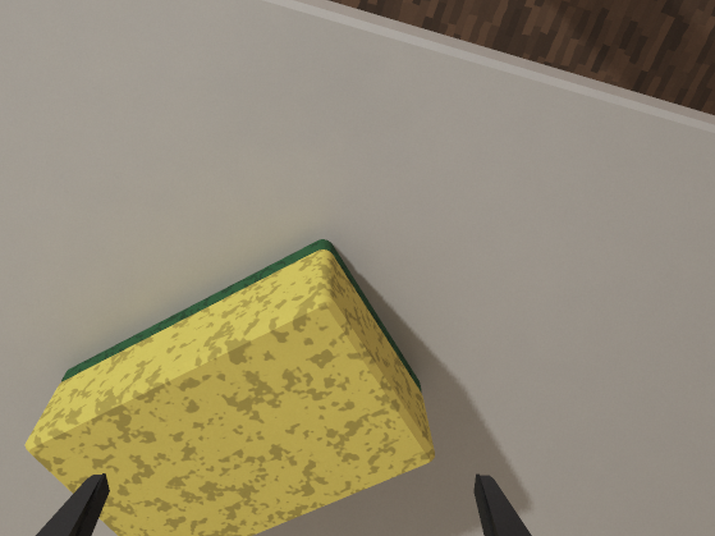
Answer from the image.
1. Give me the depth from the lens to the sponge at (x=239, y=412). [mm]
Roughly 183 mm.
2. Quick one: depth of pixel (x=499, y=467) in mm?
Pixel (x=499, y=467) sits about 249 mm away.
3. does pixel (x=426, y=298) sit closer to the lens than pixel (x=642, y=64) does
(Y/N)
Y
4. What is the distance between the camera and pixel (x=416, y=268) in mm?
Pixel (x=416, y=268) sits about 205 mm away.
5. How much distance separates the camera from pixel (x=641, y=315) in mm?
It's about 218 mm away.
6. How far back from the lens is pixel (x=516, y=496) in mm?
Pixel (x=516, y=496) sits about 257 mm away.
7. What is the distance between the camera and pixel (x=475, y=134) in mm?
185 mm from the camera.
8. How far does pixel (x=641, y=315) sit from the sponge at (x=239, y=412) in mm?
About 136 mm, straight-line.
